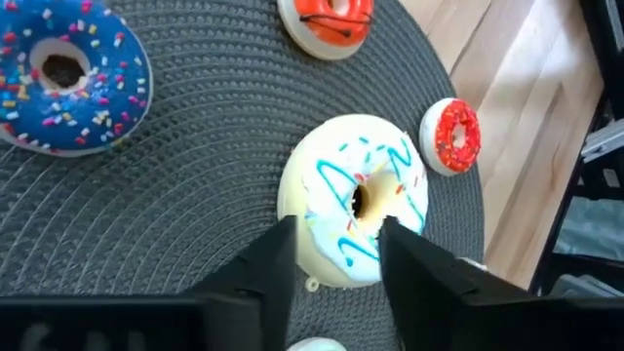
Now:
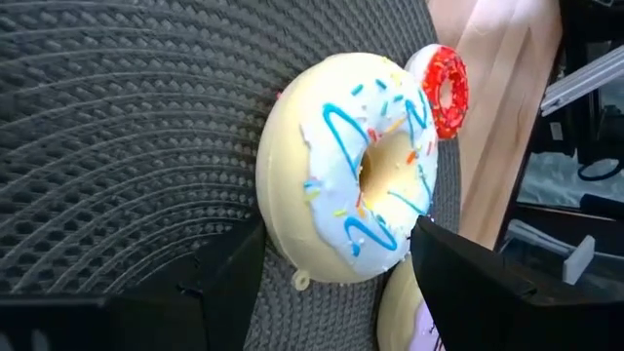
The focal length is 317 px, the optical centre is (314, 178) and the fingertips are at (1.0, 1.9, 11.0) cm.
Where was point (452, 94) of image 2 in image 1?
[465, 136]
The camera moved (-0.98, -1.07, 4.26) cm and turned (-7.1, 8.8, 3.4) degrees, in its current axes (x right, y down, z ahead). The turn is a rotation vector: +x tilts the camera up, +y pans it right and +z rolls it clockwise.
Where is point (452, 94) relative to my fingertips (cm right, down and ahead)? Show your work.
In image 1: (465, 136)
Lens distortion: small
Corrected for the turn = (465, 136) rotated by (7.1, -8.8, -3.4) degrees = (408, 91)
Disparity in x = 408 - 452 = -44 px
Pixels from centre = 408 - 314 = 94 px
Depth = (focal length * move right - pixels from centre * move ahead) / disparity = (317 * (-0.98) - 94 * 4.26) / (-44) = (-310.66 - 400.44) / (-44) = -711.1 / (-44) = 16.2 cm
Right of the camera = (x - centre x) * depth / focal length = (452 - 314) * 16.2 / 317 = 7.1 cm
Down from the camera = (y - centre y) * depth / focal length = (94 - 178) * 16.2 / 317 = -4.3 cm
Offset = (right, down, depth) - fingertips = (7.1, -4.3, 16.2) - (1.0, 1.9, 11.0) = (6.1, -6.2, 5.2) cm
Between the fingers? no
